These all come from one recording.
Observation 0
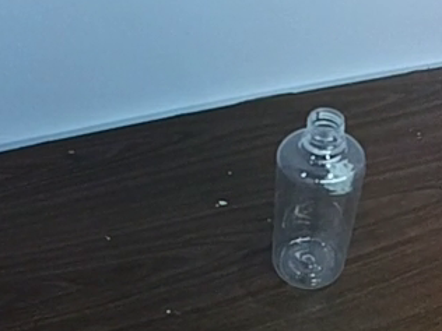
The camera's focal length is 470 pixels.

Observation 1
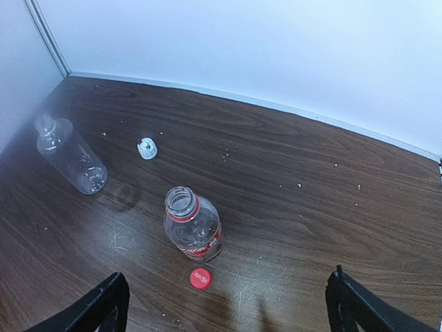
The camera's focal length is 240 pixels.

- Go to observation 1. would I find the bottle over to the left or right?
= left
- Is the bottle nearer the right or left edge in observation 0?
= right
